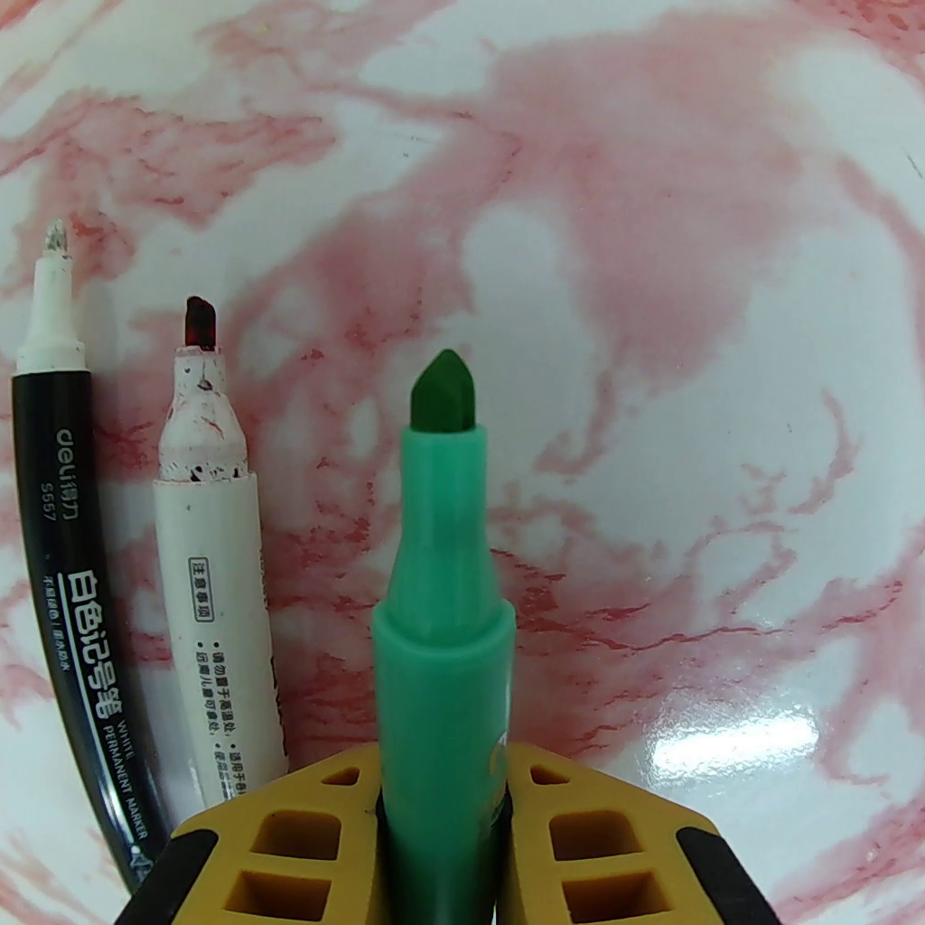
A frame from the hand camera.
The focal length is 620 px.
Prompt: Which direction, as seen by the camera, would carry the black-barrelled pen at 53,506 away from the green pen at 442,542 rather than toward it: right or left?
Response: left

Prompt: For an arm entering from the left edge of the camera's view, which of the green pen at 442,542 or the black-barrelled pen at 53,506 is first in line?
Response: the black-barrelled pen

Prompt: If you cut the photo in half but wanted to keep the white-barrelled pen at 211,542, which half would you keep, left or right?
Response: left

